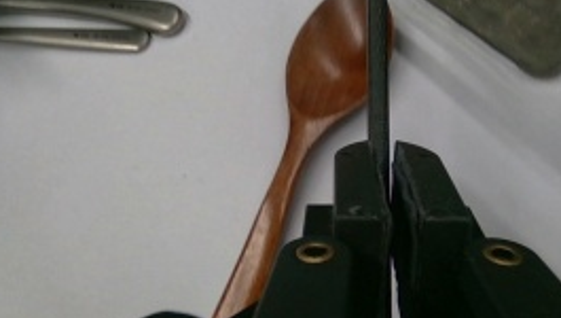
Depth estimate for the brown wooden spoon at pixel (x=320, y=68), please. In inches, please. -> 7.1
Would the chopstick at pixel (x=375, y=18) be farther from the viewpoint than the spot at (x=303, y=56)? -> No.
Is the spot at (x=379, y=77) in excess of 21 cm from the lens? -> No.
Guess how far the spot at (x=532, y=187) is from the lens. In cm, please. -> 15.3
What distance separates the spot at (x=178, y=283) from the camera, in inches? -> 6.6
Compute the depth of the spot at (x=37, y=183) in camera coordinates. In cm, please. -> 20.5
